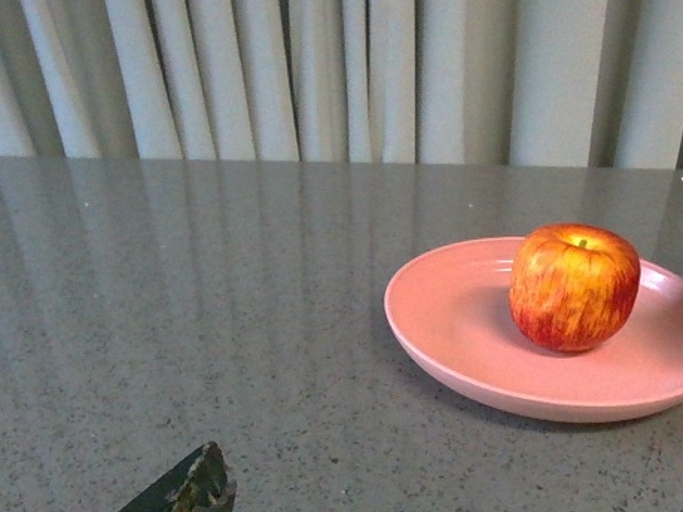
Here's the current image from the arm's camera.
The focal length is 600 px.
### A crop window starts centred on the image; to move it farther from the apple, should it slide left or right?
left

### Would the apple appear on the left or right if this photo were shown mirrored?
left

